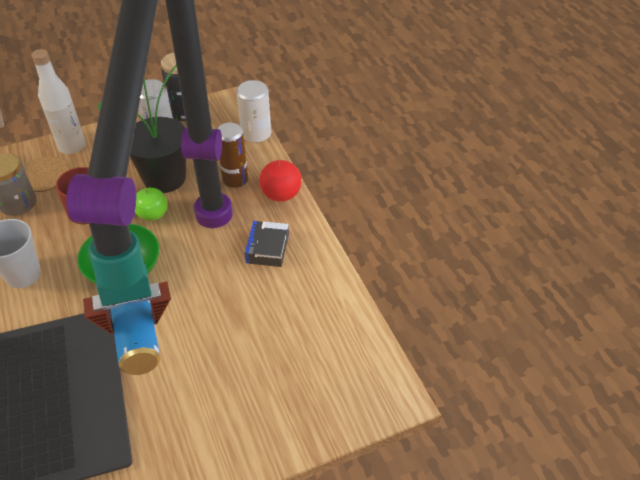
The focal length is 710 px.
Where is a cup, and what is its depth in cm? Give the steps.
Position in the image: (22, 261)
Endpoints: (20, 220), (20, 287)
Apparent span = 287 - 220 = 67 px
True span ≈ 12.1 cm
Depth = focal length · true span / apparent span = 710 · 12.1 / 67 = 128.2 cm
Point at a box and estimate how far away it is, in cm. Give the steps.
Position in the image: (267, 243)
Endpoints: (248, 241), (286, 245)
Apparent span = √((286 - 248)² + (245 - 241)²) = 38 px
True span ≈ 7.1 cm
Depth = focal length · true span / apparent span = 710 · 7.1 / 38 = 132.7 cm
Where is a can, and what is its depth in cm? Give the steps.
Position in the image: (135, 338)
Endpoints: (129, 305), (141, 373)
Apparent span = √((141 - 129)² + (373 - 305)²) = 69 px
True span ≈ 9.2 cm
Depth = focal length · true span / apparent span = 710 · 9.2 / 69 = 94.7 cm
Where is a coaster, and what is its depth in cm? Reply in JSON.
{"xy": [45, 172], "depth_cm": 148.3}
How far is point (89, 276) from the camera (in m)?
1.270
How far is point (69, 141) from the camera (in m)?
1.504
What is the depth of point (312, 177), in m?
2.803
